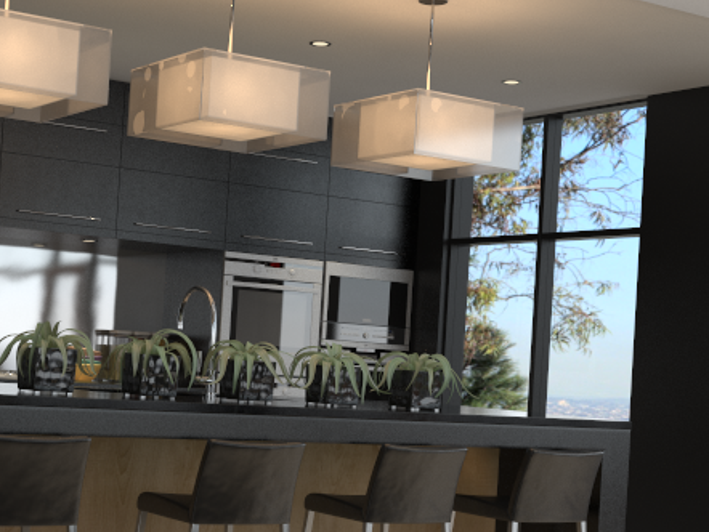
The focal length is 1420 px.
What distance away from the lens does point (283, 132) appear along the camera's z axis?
5135 millimetres

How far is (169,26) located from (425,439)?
8.24 ft

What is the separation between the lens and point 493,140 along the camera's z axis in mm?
5734

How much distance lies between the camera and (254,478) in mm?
4566

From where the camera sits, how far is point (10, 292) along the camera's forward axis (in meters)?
8.17

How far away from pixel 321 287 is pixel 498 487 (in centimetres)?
283

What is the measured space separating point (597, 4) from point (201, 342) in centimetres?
345

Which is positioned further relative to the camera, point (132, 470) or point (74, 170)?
point (74, 170)

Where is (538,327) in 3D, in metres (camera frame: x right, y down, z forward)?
(1.04, 0.36, 8.28)

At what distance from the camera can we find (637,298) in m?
7.64

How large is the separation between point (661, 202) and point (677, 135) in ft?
1.15

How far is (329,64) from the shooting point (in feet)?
23.8

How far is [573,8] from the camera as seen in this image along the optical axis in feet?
19.7

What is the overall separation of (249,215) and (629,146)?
7.11 ft

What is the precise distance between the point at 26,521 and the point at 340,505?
1299 millimetres

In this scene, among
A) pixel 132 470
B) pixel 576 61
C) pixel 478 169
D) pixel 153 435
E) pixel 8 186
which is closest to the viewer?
pixel 153 435

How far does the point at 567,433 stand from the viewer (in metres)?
5.53

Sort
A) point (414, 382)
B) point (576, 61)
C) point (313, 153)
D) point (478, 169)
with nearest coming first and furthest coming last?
point (414, 382) < point (478, 169) < point (576, 61) < point (313, 153)

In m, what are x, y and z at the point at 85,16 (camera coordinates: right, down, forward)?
(-1.23, -1.14, 6.42)

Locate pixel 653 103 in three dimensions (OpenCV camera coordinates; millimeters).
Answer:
(1546, -844, 7680)

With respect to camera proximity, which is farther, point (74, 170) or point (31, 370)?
point (74, 170)

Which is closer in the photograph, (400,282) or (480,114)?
(480,114)

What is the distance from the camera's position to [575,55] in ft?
22.4
